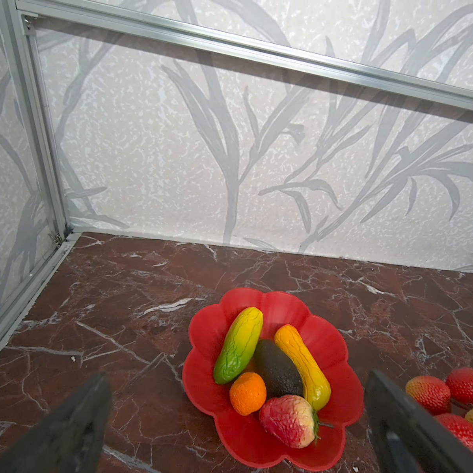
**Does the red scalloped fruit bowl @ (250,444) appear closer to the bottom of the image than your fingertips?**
Yes.

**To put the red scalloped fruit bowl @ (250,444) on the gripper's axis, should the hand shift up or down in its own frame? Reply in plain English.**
For pointing at the red scalloped fruit bowl @ (250,444), the required vertical shift in the end effector's frame is down.

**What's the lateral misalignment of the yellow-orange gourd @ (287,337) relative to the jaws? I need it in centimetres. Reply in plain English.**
For the yellow-orange gourd @ (287,337): 8.3 cm to the right.

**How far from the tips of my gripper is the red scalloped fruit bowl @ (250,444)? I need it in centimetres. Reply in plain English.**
About 27.5 cm.

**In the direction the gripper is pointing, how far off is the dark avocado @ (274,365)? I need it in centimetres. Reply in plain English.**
Approximately 19.5 cm.

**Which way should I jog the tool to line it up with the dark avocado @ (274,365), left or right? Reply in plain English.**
My answer: right.

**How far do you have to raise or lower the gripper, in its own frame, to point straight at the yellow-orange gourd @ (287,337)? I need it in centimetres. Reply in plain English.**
For the arm to point straight at the yellow-orange gourd @ (287,337), its up/down shift in the gripper's own frame is 23.6 cm down.

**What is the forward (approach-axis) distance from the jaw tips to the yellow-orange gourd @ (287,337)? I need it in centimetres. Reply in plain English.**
Roughly 24.6 cm ahead of the tips.

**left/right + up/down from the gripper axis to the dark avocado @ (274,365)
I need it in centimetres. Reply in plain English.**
In the gripper's frame, pointing the fingers straight at the dark avocado @ (274,365) calls for a shift of 5.5 cm to the right and 23.2 cm down.

